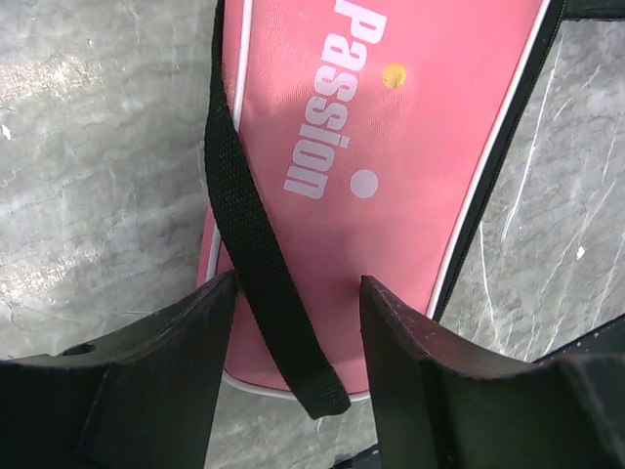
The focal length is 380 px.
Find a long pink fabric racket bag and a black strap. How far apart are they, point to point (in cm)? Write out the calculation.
Long pink fabric racket bag: at (363, 116), depth ≈ 13.8 cm
Black strap: at (248, 236), depth ≈ 14.0 cm
Gap across the image ≈ 6.0 cm
Depth gap = 14.0 - 13.8 = 0.2 cm
Distance = sqrt(gap across the image^2 + depth gap^2) = sqrt(6.0^2 + 0.2^2) = 6.0 cm
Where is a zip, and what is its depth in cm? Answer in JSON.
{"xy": [548, 33], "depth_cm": 15.9}
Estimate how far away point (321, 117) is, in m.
0.135
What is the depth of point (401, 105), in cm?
14.0
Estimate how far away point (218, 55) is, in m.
0.134
